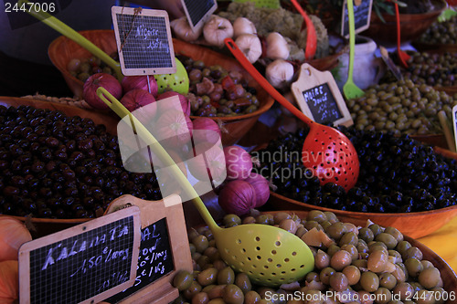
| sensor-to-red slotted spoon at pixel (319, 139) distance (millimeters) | 969 |
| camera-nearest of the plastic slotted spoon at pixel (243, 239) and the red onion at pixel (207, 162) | plastic slotted spoon |
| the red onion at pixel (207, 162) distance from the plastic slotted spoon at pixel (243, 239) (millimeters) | 152 |
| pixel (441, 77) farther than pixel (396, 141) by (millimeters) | 419 |
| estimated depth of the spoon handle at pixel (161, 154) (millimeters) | 753 |
